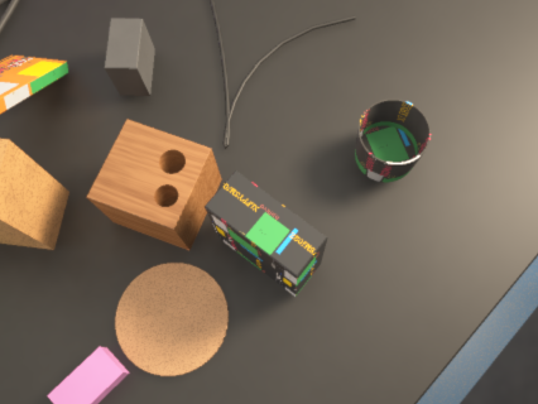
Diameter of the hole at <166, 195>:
1.8 centimetres
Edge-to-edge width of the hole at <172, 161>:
2.0 centimetres
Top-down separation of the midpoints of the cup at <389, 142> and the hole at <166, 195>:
18.8 centimetres
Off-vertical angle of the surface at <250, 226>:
90°
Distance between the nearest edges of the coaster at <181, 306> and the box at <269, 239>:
3.0 centimetres
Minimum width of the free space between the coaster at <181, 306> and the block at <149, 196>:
1.3 centimetres
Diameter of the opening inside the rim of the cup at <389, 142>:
5.6 centimetres
